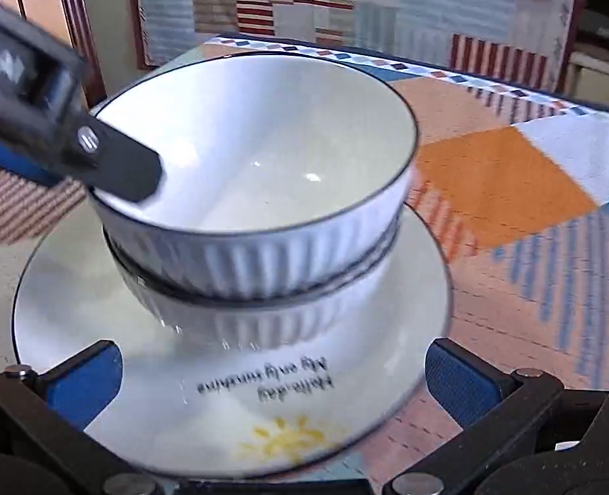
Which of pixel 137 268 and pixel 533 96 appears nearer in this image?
pixel 137 268

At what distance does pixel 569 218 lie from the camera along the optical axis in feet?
1.044

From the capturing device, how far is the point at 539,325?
251 mm

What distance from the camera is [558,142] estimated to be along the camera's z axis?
39.4 centimetres

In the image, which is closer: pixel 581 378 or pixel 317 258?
pixel 317 258

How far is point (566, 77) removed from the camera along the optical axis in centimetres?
103.0

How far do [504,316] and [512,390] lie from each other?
0.587ft

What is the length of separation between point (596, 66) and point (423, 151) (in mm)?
926

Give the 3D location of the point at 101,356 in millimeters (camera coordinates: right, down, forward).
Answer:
(-49, 27, 110)

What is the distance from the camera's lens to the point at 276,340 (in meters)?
0.164

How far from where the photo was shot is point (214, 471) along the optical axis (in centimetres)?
15.2

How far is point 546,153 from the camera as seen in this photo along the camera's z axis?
1.247ft

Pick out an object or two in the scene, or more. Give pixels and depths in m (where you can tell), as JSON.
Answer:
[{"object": "stacked white bowls", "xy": [254, 186]}, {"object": "plate", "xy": [231, 410], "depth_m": 0.189}]

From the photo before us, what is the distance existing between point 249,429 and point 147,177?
0.104 meters

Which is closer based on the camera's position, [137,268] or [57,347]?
[137,268]

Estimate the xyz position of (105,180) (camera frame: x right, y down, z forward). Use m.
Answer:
(-0.054, -0.018, 0.125)

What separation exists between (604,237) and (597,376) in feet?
0.401

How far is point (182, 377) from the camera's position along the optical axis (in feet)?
0.667
